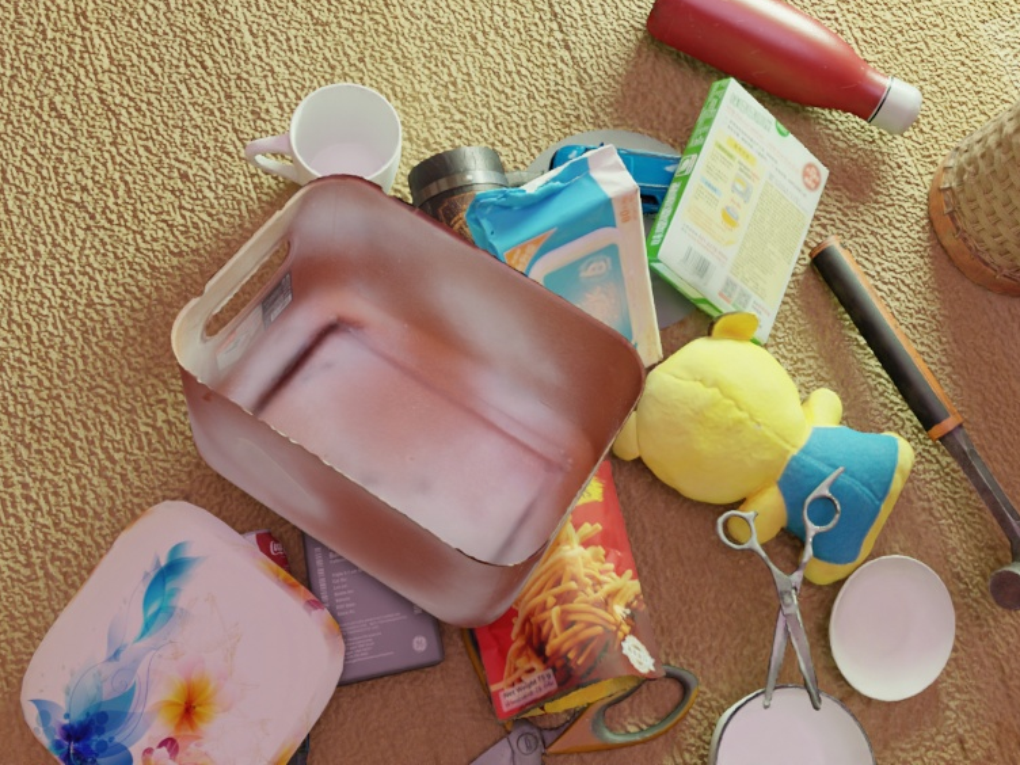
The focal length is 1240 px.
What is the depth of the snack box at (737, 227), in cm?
98.0
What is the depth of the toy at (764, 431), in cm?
92.7
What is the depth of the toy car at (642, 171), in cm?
98.4
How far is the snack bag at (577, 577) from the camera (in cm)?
88.4
